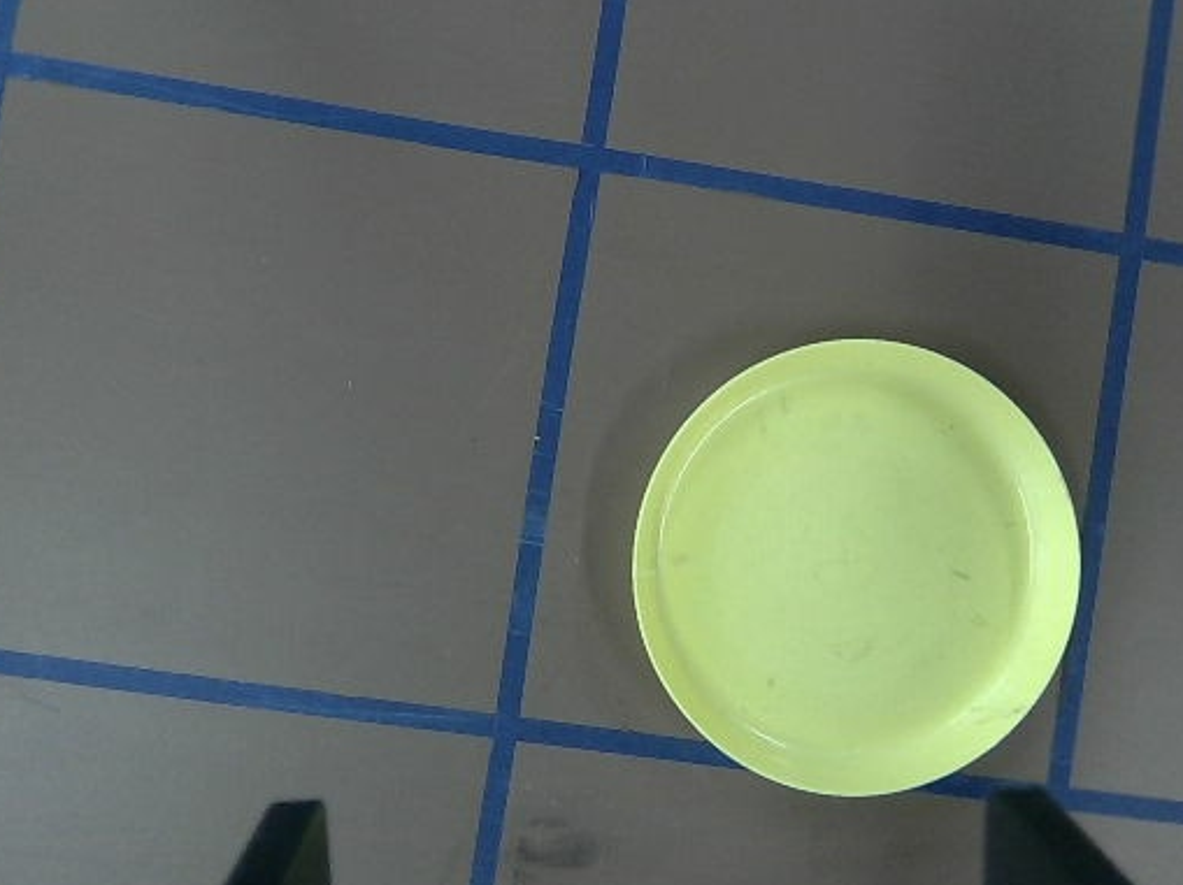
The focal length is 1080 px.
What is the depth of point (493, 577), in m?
0.441
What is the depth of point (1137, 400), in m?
0.458
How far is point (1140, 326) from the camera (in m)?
0.458
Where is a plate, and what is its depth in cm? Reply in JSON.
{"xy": [858, 565], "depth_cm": 44.8}
